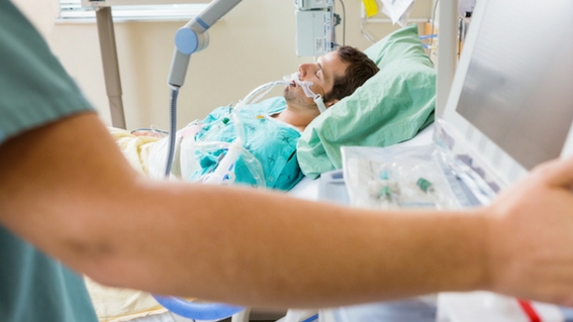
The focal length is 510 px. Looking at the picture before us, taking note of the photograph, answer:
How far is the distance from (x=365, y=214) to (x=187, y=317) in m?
0.92

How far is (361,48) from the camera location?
3.22m

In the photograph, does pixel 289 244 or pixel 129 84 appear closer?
pixel 289 244

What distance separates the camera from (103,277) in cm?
36

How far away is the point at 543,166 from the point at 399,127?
3.18 feet

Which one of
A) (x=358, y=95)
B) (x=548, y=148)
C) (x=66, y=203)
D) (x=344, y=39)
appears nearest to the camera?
(x=66, y=203)

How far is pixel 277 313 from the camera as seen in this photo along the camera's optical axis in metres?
1.57

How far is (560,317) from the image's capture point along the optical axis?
41 centimetres

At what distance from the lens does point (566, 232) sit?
13.6 inches

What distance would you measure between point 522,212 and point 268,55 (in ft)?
10.2

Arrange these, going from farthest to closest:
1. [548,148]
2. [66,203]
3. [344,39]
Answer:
[344,39] → [548,148] → [66,203]

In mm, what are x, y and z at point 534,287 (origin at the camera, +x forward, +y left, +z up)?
(355, -177, -90)

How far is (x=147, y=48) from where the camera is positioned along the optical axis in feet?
11.3

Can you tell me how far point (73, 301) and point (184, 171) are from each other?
1.21 meters

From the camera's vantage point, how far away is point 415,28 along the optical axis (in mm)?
2088

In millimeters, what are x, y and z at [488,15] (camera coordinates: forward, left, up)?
(729, -299, 216)

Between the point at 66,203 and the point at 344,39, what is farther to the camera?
the point at 344,39

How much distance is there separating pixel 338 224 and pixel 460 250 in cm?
9

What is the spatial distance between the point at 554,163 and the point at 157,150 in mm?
1798

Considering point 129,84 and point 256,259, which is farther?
point 129,84

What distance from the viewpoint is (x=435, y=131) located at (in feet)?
2.78

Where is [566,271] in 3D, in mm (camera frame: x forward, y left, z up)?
(347, -197, -77)

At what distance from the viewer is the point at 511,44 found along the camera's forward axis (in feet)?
2.13
